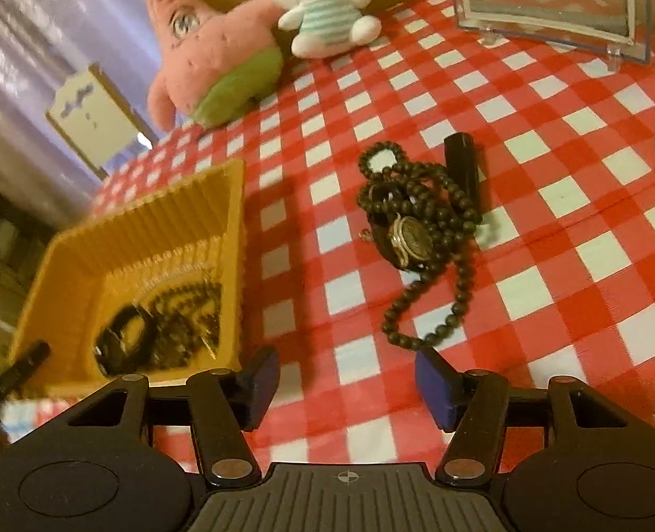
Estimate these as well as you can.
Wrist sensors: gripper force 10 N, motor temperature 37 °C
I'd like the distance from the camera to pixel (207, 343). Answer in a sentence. The camera depth at pixel (207, 343) is 306 millimetres.
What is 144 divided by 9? It's 16.
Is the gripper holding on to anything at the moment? No, its two fingers are open with nothing held between them.
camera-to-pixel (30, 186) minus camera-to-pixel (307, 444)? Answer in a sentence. The depth of pixel (30, 186) exceeds that of pixel (307, 444) by 1381 millimetres.
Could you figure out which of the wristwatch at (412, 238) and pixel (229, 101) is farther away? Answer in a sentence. Of the two, the wristwatch at (412, 238) and pixel (229, 101), the farther is pixel (229, 101).
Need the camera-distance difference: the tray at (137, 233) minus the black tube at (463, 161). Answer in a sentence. The extra depth of the tray at (137, 233) over the black tube at (463, 161) is 129 millimetres.
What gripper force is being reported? 10 N
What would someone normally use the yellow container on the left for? It is normally used for holding and organizing small items.
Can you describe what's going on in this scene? An open black gripper is over a table covered with a red-and-white checked cloth. A pile of dark beads with a watch-like round face lies near a small black cylinder, and a yellow basket on the left holds more dark accessories. Plush toys, including a pink one with green on its lower half, sit toward the back.
